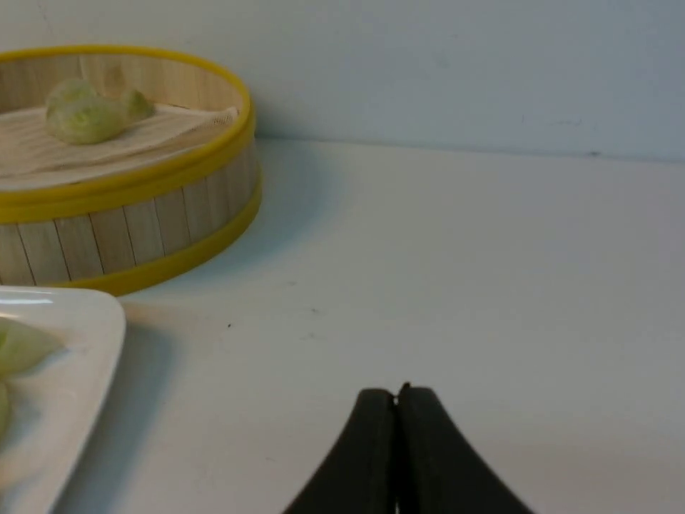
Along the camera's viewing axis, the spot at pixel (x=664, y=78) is 52.6 centimeters out.
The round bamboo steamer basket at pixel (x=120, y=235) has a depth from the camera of 39.8 centimeters.
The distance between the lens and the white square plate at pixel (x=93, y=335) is 35.3 centimeters.
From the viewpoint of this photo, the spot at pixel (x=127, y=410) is 32.4 centimeters away.
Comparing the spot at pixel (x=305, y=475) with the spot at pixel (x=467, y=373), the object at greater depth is the spot at pixel (x=467, y=373).
